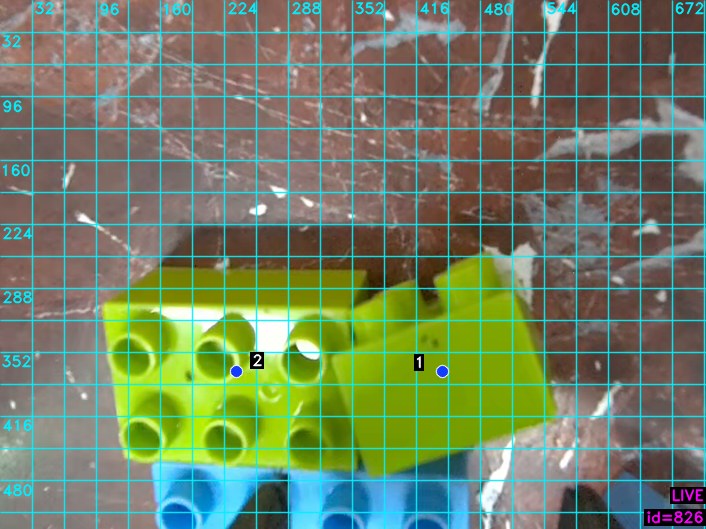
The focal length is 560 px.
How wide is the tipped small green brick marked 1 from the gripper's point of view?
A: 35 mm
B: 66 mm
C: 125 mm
A
